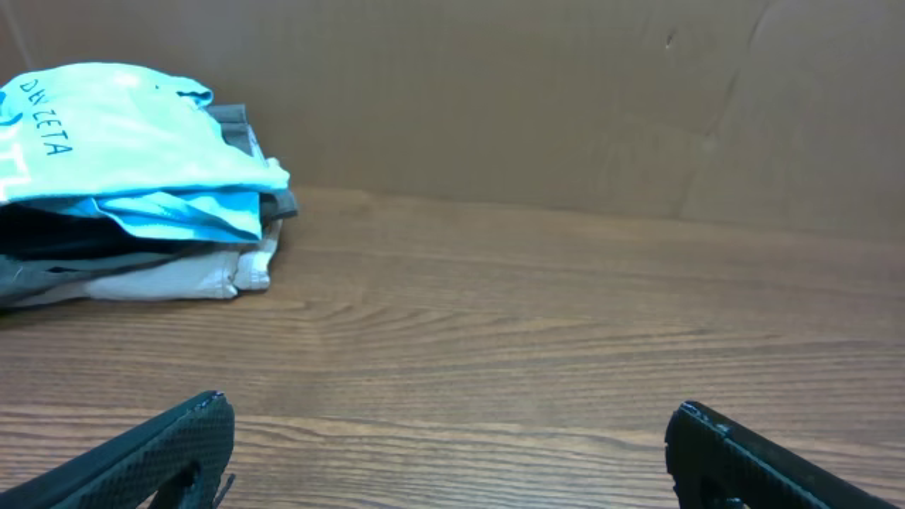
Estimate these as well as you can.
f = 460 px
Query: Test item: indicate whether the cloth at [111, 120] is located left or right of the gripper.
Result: left
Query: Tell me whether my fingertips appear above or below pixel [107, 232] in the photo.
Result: below
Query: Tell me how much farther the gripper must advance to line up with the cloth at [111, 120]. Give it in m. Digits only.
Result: 0.281
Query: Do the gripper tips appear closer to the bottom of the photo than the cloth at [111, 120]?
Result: yes
